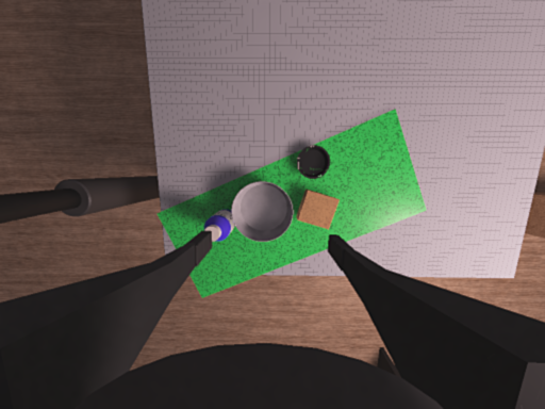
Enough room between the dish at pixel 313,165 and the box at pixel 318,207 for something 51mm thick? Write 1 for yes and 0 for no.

0

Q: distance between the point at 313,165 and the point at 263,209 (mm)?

Approx. 157mm.

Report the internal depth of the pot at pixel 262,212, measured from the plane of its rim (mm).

Approx. 52mm.

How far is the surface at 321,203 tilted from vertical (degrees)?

Approx. 90 degrees.

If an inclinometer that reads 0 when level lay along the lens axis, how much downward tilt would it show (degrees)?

Approx. 80 degrees.

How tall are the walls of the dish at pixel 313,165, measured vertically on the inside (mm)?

Approx. 14mm.

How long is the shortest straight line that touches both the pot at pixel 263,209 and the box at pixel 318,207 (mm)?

Approx. 17mm.

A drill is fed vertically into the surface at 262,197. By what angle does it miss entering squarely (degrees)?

Approx. 0 degrees.

